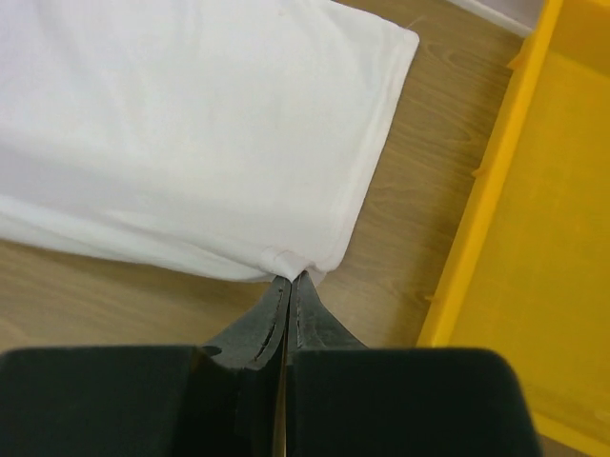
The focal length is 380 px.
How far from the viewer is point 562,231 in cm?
35.1

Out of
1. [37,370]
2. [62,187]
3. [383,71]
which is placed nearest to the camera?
[37,370]

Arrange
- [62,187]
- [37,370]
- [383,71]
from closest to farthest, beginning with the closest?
[37,370], [62,187], [383,71]

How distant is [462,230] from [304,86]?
0.189 m

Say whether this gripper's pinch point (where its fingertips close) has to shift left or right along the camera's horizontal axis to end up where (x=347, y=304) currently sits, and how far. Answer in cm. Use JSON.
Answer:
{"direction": "right", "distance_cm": 4.0}

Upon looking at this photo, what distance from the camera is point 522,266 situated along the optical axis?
0.342 m

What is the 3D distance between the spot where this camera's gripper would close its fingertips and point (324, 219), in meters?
0.180

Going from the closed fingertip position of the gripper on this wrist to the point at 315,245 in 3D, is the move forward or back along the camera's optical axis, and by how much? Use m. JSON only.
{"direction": "forward", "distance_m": 0.171}

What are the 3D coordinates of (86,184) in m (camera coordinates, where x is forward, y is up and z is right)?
(0.303, 0.038, -0.179)

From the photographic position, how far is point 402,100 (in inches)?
14.30

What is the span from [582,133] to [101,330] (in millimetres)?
483

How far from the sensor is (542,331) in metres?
0.332

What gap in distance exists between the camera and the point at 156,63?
33.0cm

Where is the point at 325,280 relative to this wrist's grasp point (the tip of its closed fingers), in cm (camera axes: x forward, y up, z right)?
(17.5, -2.3, 2.1)

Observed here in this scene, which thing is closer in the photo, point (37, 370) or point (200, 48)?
point (37, 370)

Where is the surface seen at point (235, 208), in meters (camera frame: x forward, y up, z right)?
(0.317, 0.020, -0.060)

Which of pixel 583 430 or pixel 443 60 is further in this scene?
pixel 443 60

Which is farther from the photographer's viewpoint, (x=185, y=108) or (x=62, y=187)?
(x=185, y=108)

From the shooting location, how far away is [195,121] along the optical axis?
326 millimetres

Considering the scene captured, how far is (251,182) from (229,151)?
1.30 inches

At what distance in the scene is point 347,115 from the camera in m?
0.346

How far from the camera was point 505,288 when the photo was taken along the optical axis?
33.6cm

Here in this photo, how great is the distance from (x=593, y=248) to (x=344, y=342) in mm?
377

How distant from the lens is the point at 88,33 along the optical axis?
1.065 feet

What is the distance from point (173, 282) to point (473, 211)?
9.86 inches

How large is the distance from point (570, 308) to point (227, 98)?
36.3 cm

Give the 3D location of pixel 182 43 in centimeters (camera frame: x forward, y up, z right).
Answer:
(33.5, 16.9, -11.2)
